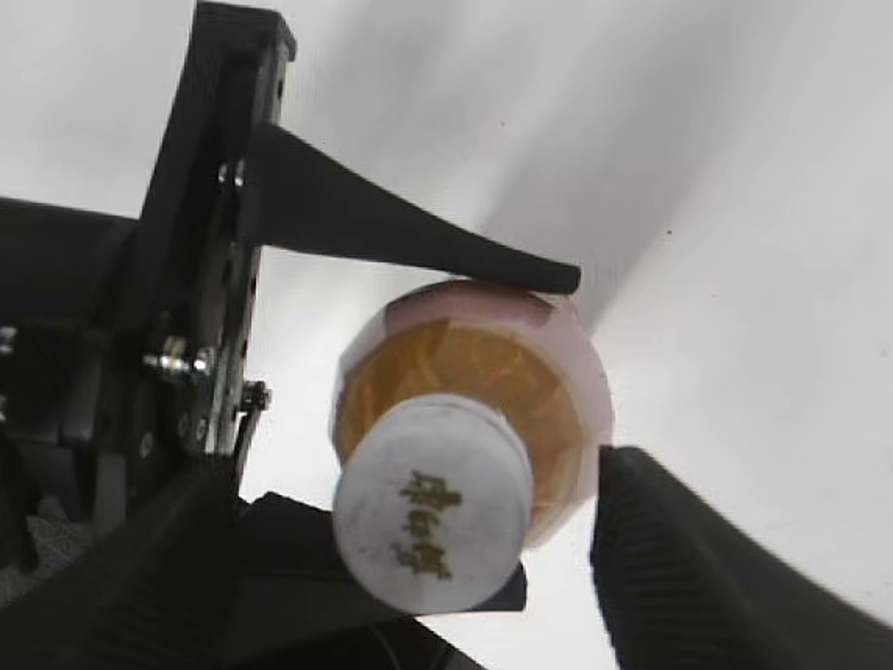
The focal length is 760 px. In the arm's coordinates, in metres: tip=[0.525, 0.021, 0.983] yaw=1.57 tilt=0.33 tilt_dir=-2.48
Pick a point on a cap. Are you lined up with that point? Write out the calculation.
Cap: pixel (433, 503)
Spot straight below the gripper: (418, 505)
Error right in the picture ≈ 0.004 m
Error up in the picture ≈ 0.005 m
Picture right, in the arm's axes = (cos(yaw), sin(yaw)) = (cos(1.57), sin(1.57)) = (0.001, 1.000)
Picture up, in the arm's axes = (-sin(yaw), cos(yaw)) = (-1.000, 0.001)
Move = error right × picture right + error up × picture up = 0.004 × (0.001, 1.000) + 0.005 × (-1.000, 0.001) = (-0.005, 0.004) m
New position = tip + move = (0.525, 0.021) + (-0.005, 0.004) = (0.520, 0.025) m
Distance to move = √((-0.005)² + 0.004²) = 0.006 m
Lined up (within 0.02 m)? 0.006 < 0.02, so yes
